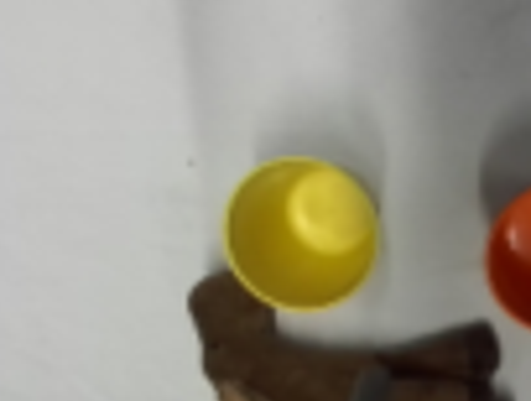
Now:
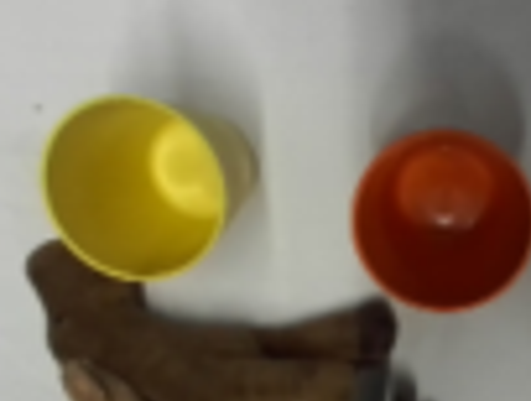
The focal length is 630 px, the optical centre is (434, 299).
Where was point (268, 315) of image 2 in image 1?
[386, 338]
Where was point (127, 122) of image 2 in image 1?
[283, 175]
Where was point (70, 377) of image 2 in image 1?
[225, 396]
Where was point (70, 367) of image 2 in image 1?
[225, 387]
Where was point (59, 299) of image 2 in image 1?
[215, 328]
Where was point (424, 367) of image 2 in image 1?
[522, 385]
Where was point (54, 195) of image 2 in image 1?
[234, 239]
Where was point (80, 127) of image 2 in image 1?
[256, 182]
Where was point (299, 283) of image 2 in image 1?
[414, 311]
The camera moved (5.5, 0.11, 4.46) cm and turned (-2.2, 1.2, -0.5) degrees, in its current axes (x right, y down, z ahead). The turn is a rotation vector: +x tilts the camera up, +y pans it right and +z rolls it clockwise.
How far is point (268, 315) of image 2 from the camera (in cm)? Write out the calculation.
In image 1: (386, 338)
Lens distortion: small
Corrected for the turn = (386, 338) rotated by (2.2, -1.2, 0.5) degrees = (373, 313)
Parallax in x = 373 − 268 = 105 px
Pixels from centre = 373 − 434 = -61 px
Depth = (focal length × move right − pixels from centre × move ahead) / parallax = (630 × 5.5 − (-61) × 4.46) / 105 = (3465 − (-272.06)) / 105 = 3737.06 / 105 = 35.6 cm
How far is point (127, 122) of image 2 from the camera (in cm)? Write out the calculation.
In image 1: (283, 175)
Lens distortion: small
Corrected for the turn = (283, 175) rotated by (2.2, -1.2, 0.5) degrees = (269, 148)
Parallax in x = 269 − 127 = 142 px
Pixels from centre = 269 − 434 = -165 px
Depth = (focal length × move right − pixels from centre × move ahead) / parallax = (630 × 5.5 − (-165) × 4.46) / 142 = (3465 − (-735.9)) / 142 = 4200.9 / 142 = 29.6 cm
